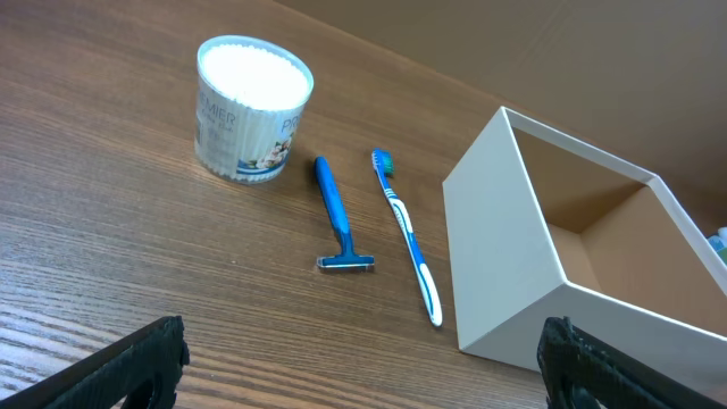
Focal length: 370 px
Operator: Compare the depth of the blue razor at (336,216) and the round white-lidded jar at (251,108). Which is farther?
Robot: The blue razor.
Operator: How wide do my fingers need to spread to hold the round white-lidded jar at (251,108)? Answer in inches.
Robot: Roughly 2.7 in.
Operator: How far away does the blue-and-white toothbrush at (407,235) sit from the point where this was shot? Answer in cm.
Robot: Roughly 31.3 cm.
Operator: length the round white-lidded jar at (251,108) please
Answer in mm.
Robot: Roughly 107 mm.
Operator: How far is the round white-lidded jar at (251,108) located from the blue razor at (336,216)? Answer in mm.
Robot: Roughly 102 mm.
